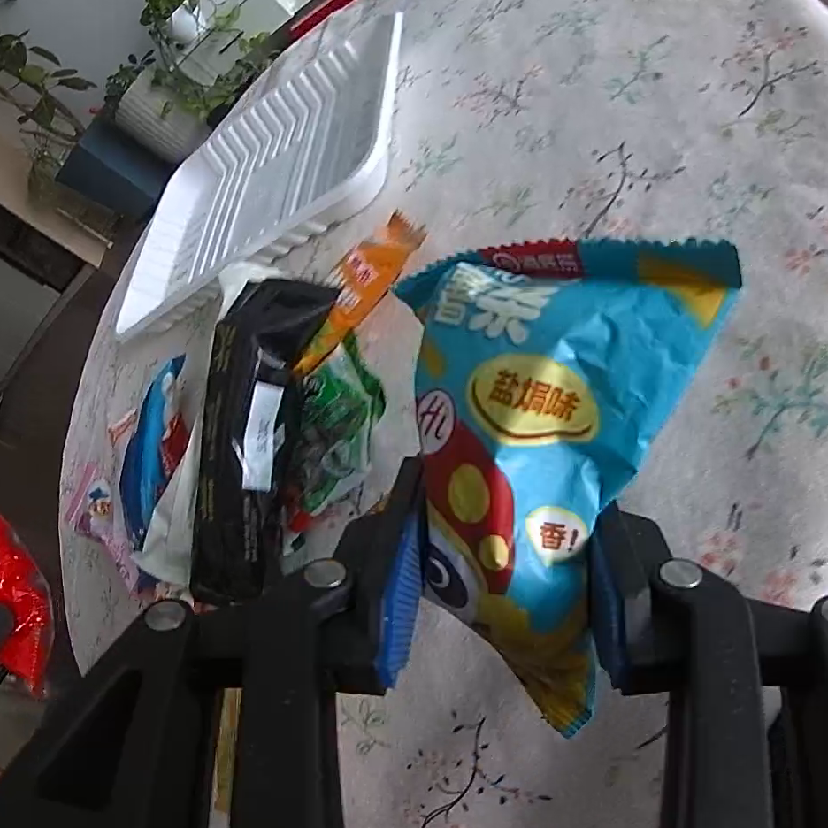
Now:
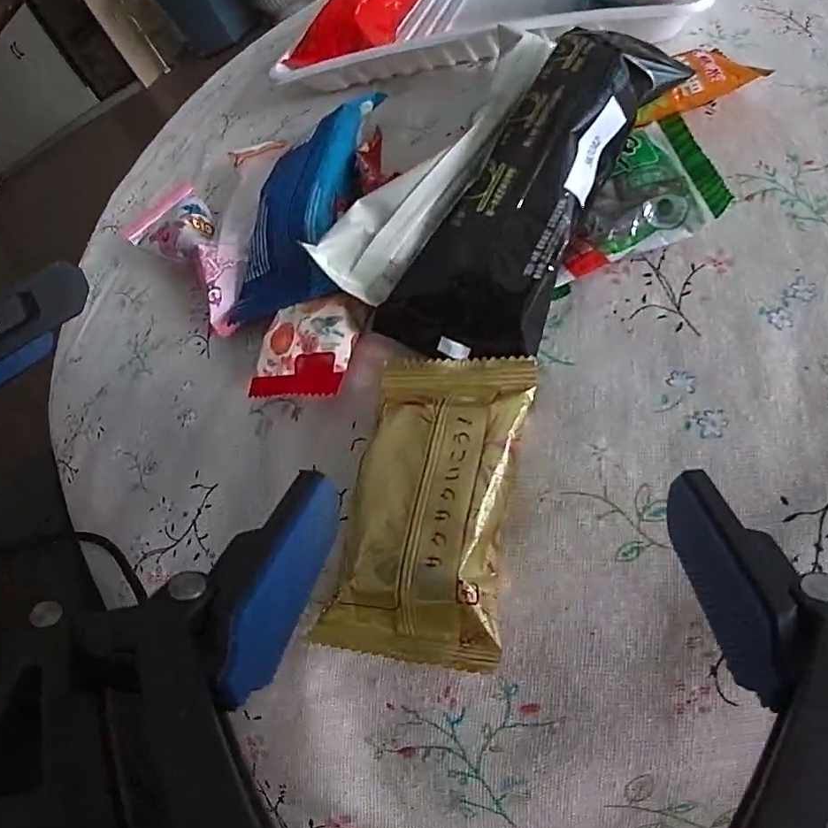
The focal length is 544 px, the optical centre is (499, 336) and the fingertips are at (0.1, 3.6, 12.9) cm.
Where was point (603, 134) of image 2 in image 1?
[267, 414]
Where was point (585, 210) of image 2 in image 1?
[290, 472]
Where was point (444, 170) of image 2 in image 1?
[186, 478]
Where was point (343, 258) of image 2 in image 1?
[157, 560]
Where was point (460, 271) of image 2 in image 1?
[213, 565]
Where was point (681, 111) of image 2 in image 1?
[353, 327]
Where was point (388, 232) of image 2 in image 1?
[174, 533]
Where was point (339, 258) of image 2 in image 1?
[157, 558]
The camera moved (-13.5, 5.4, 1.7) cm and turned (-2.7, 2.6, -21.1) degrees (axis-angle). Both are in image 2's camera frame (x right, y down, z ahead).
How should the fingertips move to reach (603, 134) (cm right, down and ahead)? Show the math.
Match in image 1: (267, 414)
Lens distortion: too large to triangulate
Estimated depth ≈ 17.0 cm
Right of the camera ≈ 3.5 cm
Down from the camera ≈ -6.8 cm
From the fingertips = (right, down, depth) − fingertips = (3.5, -6.8, 17.0) − (0.1, 3.6, 12.9) = (3.4, -10.4, 4.1) cm
Would closing now pinch that exact spot? no
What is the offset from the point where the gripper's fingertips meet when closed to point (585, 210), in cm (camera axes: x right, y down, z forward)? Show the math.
Match in image 1: (290, 472)
Lens distortion: too large to triangulate
Estimated depth ≈ 17.0 cm
Right of the camera ≈ 2.8 cm
Down from the camera ≈ -4.1 cm
From the fingertips = (right, down, depth) − fingertips = (2.8, -4.1, 17.0) − (0.1, 3.6, 12.9) = (2.7, -7.7, 4.1) cm
Would closing now pinch that exact spot? no
